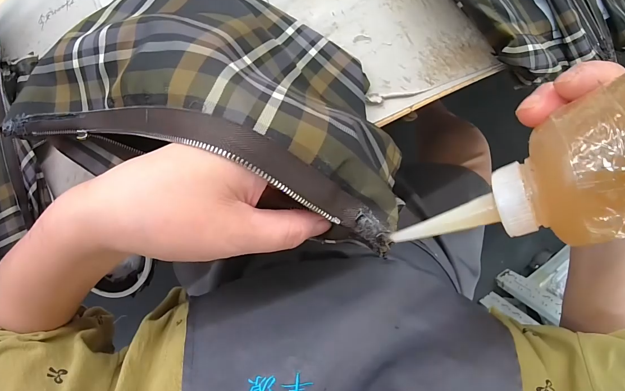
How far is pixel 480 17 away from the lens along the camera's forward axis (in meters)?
0.263

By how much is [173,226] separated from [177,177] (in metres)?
0.021

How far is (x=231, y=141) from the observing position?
147 mm

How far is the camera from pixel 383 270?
0.829 ft

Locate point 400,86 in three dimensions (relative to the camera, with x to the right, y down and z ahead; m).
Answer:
(0.087, -0.107, 0.322)

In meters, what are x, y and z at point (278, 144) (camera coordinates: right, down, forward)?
(-0.015, -0.023, 0.152)

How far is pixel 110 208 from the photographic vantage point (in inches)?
5.26

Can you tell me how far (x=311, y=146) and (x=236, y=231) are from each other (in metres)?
0.052

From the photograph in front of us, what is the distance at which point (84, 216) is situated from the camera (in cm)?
13.6

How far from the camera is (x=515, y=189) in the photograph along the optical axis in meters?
0.122

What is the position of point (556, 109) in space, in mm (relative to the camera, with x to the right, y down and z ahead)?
(99, -35, 111)

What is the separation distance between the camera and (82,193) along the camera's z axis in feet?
0.474

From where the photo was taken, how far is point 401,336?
0.737 ft

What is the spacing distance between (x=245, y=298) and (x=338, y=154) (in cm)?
13.8

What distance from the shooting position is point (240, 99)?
15.3cm
